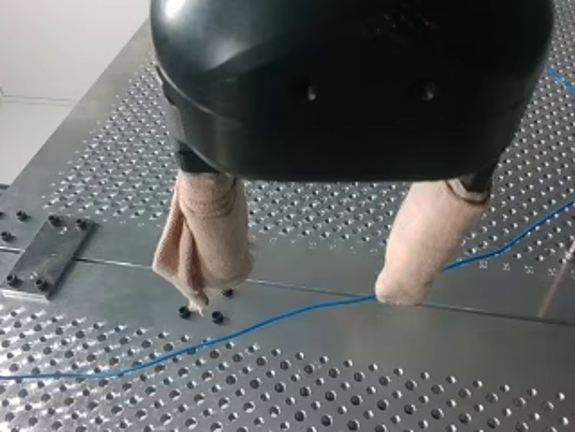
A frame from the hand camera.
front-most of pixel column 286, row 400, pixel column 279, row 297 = pixel column 286, row 400
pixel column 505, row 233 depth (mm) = 529
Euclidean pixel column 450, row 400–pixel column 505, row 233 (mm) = 192
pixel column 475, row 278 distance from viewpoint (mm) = 493
